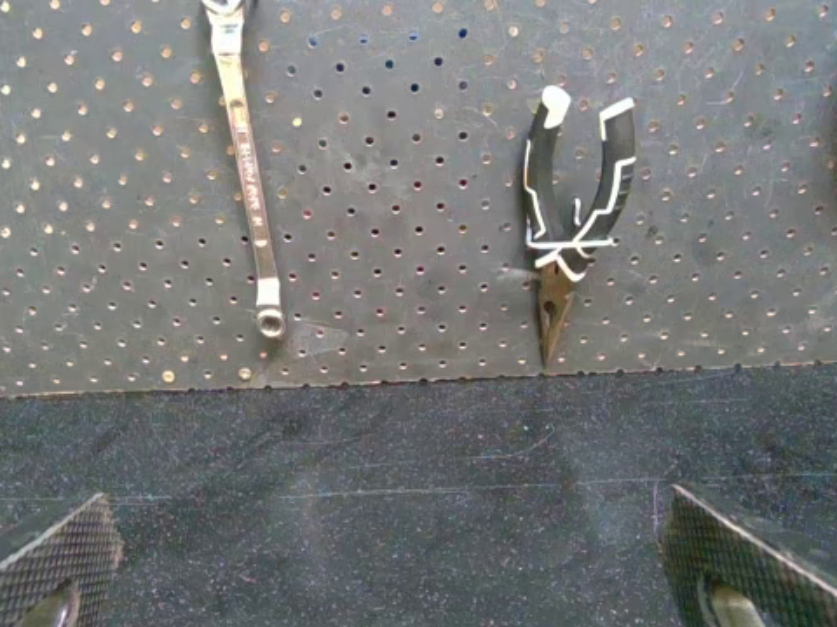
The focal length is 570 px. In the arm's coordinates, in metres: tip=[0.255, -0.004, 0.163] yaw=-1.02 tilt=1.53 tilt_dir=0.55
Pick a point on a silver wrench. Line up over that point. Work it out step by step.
Silver wrench: pixel (246, 166)
Spot straight below the gripper: below the image
Gap right in the image ~ -0.082 m
Gap up in the image ~ 0.235 m
Image right, in the arm's axes = (cos(yaw), sin(yaw)) = (cos(-1.02), sin(-1.02)) = (0.523, -0.852)
Image up, in the arm's axes = (-sin(yaw), cos(yaw)) = (0.852, 0.523)
Move = gap right * image right + gap up * image up = -0.082 * (0.523, -0.852) + 0.235 * (0.852, 0.523) = (0.157, 0.193) m
New position = tip + move = (0.255, -0.004) + (0.157, 0.193) = (0.412, 0.189) m
Distance to move = sqrt(0.157**2 + 0.193**2) = 0.249 m
Lined up before moving (within 0.02 m)? 0.249 >= 0.02, so no
